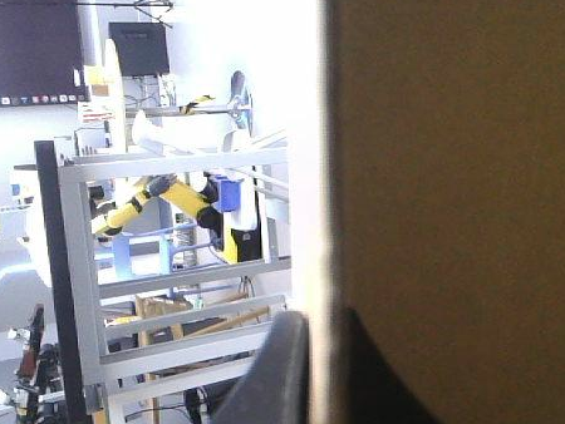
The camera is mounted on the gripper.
Prompt: Estimate the distance between the camera and the spot at pixel [258, 211]. In m, please. Number only.
Response: 2.72

Prompt: How far does the spot at pixel [11, 117] lie from the point of view of this shot (m)? Number only.
Response: 5.17

Prompt: Is the spot at pixel [187, 410] more than 5 meters from where the picture was taken? (yes/no)
Response: No

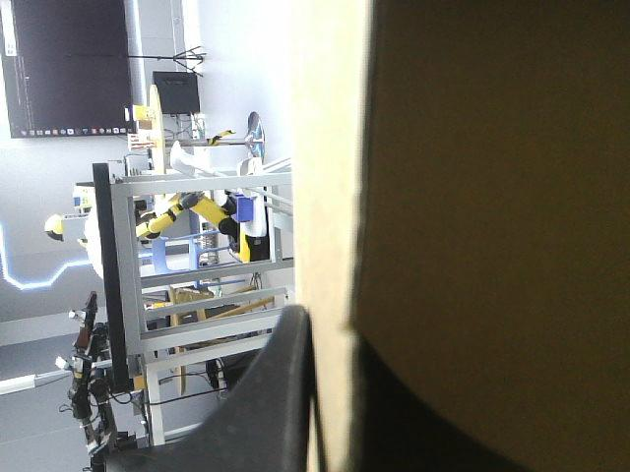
Prompt: Estimate the distance between the camera and the spot at pixel [249, 85]. In m, please. Number only.
Response: 3.99

Prompt: How far does the spot at pixel [97, 367] lie from the point of view of this shot (m)? Number only.
Response: 1.99

Prompt: Is the spot at pixel [142, 143] more than 2 meters from where the picture was taken? (yes/no)
Response: Yes

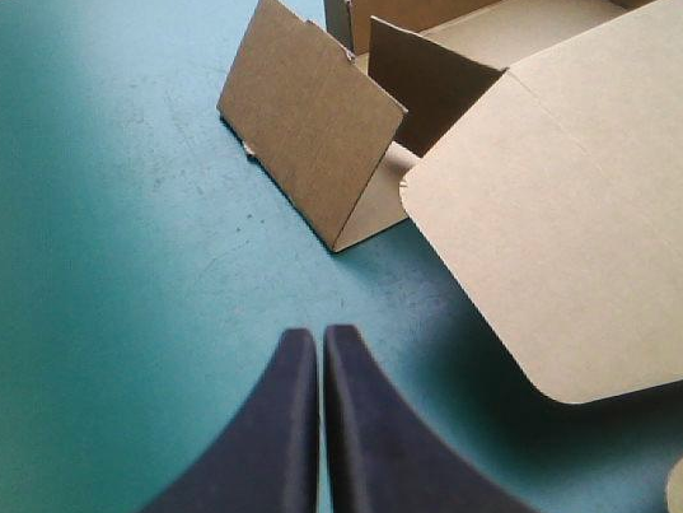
Prompt: Estimate the distance between the camera and the spot at pixel [19, 382]. In m, please. Number only.
Response: 0.34

Prompt: How far does the spot at pixel [670, 339] lie from the point of view of this shot (m)? Number only.
Response: 0.24

Prompt: Is the spot at pixel [146, 425] more than 0.2 meters from where the picture was taken? (yes/no)
Response: Yes

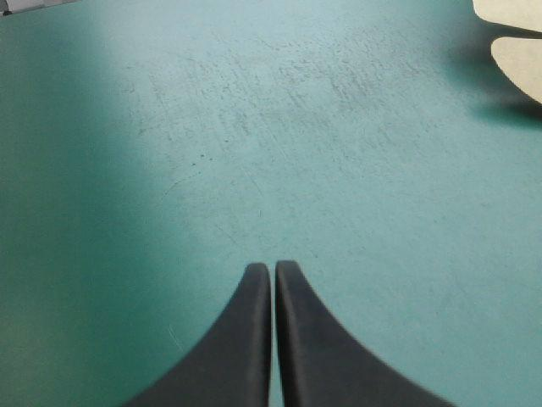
Prompt: Estimate the distance between the camera and the spot at pixel [198, 34]. In m, please. Number only.
Response: 0.58

Prompt: How far does the spot at pixel [47, 392] lie from the point of view of this shot (m)? Number only.
Response: 0.27

Prompt: Is the spot at pixel [237, 198] more than 0.5 meters from where the picture was taken? (yes/no)
Response: No

